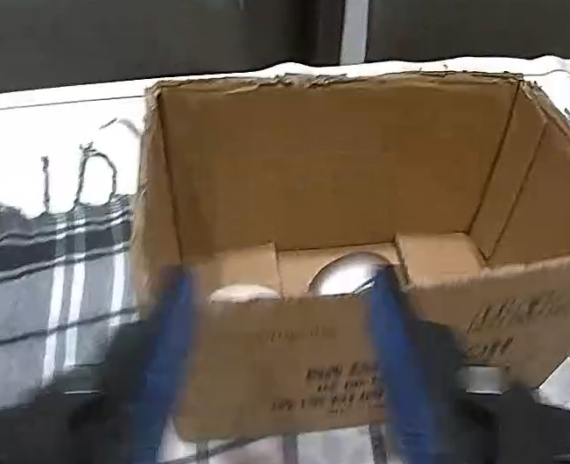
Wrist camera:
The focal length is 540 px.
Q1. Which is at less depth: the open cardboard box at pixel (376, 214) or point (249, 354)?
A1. Should be point (249, 354).

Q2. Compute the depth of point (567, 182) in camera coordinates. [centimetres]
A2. Close to 28 centimetres.

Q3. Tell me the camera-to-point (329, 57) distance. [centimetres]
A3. The camera is 151 centimetres from point (329, 57).

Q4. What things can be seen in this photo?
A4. A cardboard box with a shiny rounded object and a pale object inside, a fabric with a fringe, a white surface, and two blurry blue-and-black gripper fingers.

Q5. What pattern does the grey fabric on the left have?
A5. It has a plaid pattern with white and dark stripes.

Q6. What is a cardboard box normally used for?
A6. Storing or shipping things

